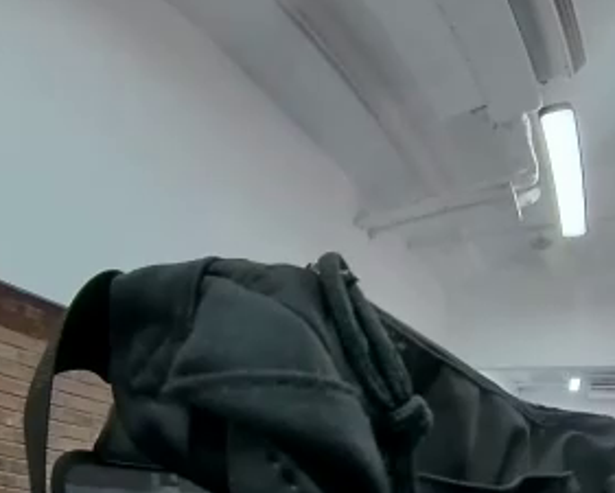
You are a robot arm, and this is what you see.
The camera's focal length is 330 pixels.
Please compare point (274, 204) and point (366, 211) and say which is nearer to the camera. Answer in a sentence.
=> It's point (274, 204).
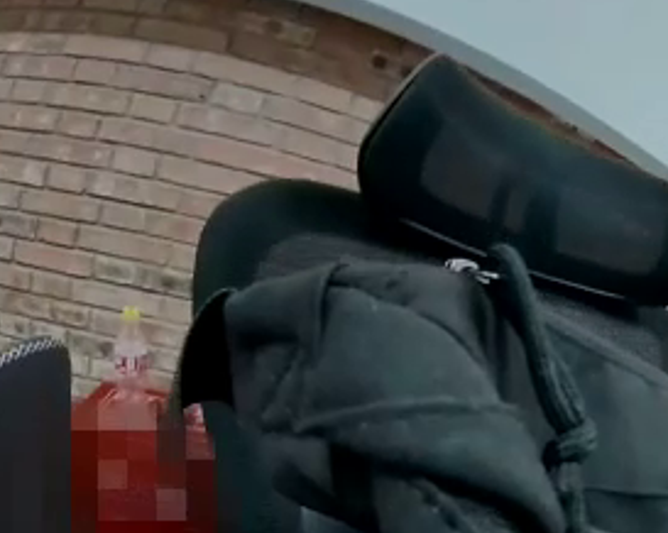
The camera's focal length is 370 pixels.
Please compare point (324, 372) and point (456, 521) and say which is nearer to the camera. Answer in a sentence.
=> It's point (456, 521).
